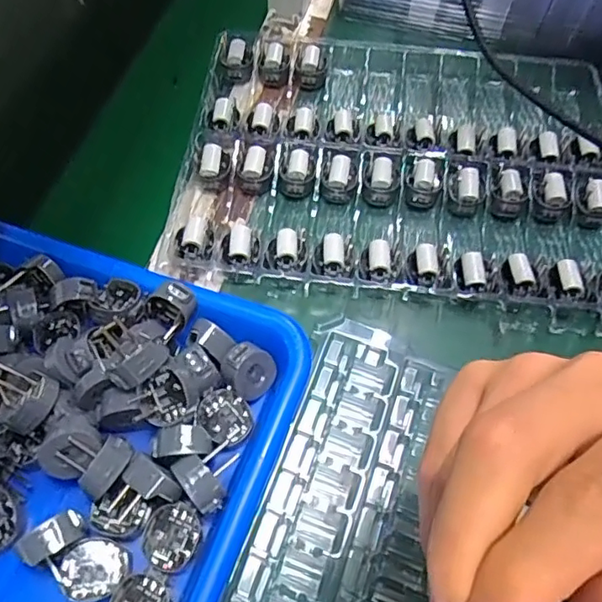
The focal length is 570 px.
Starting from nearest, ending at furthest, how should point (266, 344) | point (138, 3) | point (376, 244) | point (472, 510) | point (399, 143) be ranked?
point (472, 510) → point (266, 344) → point (376, 244) → point (399, 143) → point (138, 3)

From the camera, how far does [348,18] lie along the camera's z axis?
0.47m

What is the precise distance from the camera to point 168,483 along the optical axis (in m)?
0.26

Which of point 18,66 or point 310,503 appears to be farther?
point 18,66

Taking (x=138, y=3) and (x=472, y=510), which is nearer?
(x=472, y=510)

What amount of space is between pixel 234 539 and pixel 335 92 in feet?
1.04

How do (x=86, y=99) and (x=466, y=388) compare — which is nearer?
(x=466, y=388)

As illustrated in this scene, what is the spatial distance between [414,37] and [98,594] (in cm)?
44.5

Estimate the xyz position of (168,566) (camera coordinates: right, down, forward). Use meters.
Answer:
(-0.059, 0.117, 0.257)

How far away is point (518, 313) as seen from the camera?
338 millimetres

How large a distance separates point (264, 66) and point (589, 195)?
24.2 centimetres

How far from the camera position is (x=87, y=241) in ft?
2.05

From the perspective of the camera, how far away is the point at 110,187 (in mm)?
580

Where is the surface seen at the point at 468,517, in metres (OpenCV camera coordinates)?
(0.039, 0.050, 0.136)

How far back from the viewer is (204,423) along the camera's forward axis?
28.8cm

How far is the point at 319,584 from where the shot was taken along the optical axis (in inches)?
10.32

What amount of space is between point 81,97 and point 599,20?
1039mm

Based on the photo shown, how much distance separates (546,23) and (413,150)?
167 millimetres

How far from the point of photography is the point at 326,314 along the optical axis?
1.137 feet

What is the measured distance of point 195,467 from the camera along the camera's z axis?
0.854 ft

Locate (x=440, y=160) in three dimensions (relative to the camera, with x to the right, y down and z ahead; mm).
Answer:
(90, -92, 369)

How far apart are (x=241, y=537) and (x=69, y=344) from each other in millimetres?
128

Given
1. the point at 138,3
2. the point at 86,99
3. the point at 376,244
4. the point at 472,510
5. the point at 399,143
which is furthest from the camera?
the point at 86,99
